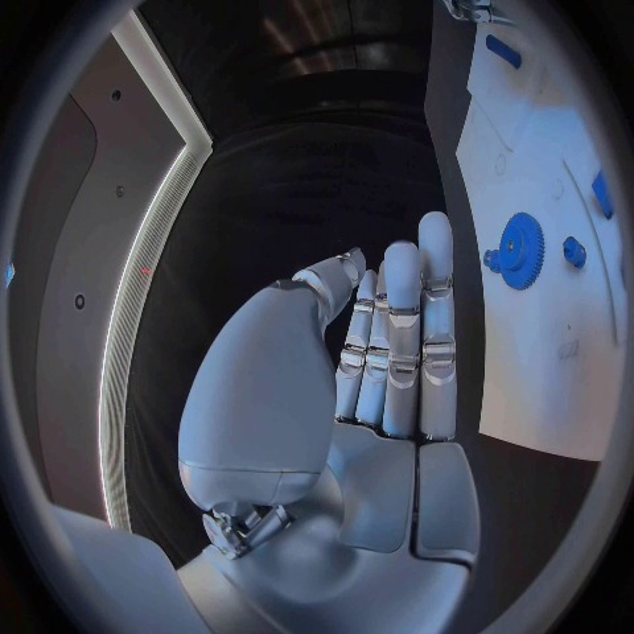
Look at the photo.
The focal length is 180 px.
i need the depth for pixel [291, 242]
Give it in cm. Looks like 70.9 cm.
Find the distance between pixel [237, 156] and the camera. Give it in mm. 965 mm.
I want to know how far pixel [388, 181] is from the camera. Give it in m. It's about 0.693 m away.
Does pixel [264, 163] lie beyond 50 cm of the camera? Yes.
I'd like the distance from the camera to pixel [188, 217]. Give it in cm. Depth: 92.2 cm.
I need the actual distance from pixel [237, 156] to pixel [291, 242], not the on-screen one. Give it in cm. I get 81.5 cm.
